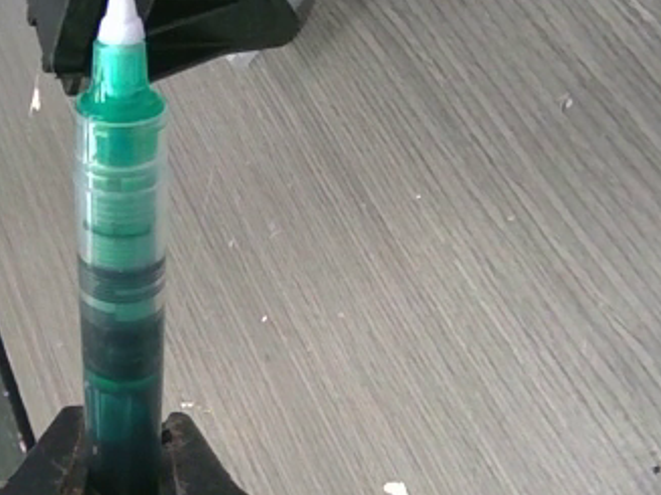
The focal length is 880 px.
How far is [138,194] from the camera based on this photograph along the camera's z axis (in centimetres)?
8.7

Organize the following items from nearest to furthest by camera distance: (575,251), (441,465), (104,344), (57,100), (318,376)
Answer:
(104,344) < (575,251) < (441,465) < (318,376) < (57,100)

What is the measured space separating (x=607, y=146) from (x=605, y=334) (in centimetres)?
5.1

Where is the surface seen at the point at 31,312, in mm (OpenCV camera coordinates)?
(-157, 34, 443)

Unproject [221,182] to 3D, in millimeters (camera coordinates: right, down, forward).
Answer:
(-45, -26, 355)

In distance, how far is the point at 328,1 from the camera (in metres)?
0.326

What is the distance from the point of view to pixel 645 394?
0.252 meters

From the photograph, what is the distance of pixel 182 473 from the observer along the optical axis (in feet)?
0.353

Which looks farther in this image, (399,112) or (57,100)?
(57,100)

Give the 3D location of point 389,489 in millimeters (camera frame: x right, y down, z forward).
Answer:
(19, 82, 298)

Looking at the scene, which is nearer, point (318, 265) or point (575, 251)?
point (575, 251)

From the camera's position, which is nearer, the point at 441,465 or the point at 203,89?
the point at 441,465

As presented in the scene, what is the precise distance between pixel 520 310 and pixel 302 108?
11.1cm

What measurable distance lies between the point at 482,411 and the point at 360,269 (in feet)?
0.208

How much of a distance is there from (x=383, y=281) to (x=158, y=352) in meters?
0.209

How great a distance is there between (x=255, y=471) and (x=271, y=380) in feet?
0.121

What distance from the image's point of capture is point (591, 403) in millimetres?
260

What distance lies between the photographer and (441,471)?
287mm

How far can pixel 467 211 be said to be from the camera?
0.942 feet

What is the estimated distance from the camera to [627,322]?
0.839 feet

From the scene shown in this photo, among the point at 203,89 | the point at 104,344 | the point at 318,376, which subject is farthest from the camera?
the point at 203,89

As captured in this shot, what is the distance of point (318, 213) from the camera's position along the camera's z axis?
32.3 centimetres
